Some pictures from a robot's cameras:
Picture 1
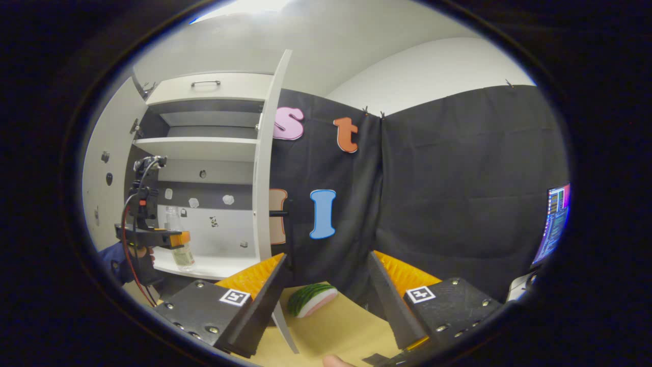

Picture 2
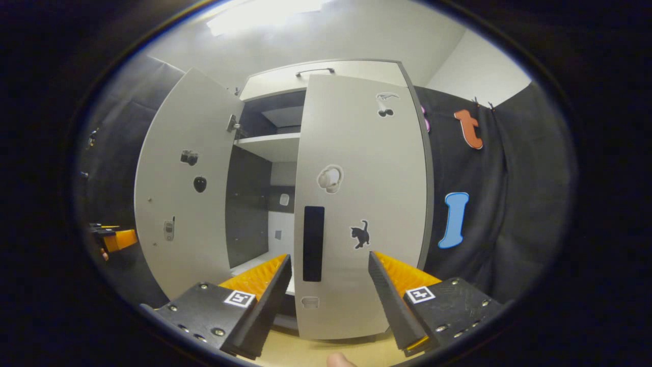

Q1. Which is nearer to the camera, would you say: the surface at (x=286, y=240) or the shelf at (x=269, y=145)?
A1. The shelf at (x=269, y=145)

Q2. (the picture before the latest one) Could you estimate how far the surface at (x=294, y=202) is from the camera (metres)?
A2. About 0.846 metres

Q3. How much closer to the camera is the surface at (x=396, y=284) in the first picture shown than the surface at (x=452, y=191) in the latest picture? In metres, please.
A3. 0.535 metres

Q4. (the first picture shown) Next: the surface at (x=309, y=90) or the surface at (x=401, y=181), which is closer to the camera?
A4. The surface at (x=401, y=181)

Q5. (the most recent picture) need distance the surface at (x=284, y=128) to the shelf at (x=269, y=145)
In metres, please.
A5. About 0.274 metres

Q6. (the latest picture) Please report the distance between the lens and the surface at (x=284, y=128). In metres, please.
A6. About 0.660 metres

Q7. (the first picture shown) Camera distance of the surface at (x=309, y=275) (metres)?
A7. About 0.873 metres

